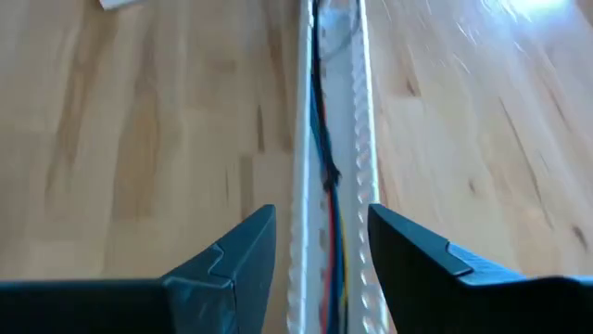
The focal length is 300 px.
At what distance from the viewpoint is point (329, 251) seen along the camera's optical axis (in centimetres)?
22.1

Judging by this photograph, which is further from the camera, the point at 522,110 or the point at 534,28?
the point at 534,28

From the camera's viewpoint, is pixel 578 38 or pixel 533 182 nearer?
pixel 533 182

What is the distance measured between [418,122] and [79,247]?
11.15 inches

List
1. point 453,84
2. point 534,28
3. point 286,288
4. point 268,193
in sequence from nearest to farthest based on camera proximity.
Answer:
point 286,288 → point 268,193 → point 453,84 → point 534,28

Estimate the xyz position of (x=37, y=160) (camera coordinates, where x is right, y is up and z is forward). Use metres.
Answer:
(-0.184, 0.006, 0.212)

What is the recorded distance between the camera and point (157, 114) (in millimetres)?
239

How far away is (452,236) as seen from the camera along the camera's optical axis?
241mm

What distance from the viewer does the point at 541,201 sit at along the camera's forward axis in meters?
0.268

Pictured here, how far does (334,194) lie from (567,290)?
201mm

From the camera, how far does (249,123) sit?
24.9cm

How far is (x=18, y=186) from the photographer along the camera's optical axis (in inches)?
8.01

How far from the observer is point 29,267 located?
0.614 ft

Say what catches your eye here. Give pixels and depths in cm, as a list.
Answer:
- channel (360,139): 26.0 cm

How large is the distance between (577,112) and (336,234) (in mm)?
303

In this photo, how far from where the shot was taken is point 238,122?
24.8 centimetres

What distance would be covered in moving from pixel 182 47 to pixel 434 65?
24.5cm

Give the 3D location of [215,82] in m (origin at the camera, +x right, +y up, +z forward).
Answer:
(-0.070, 0.074, 0.259)
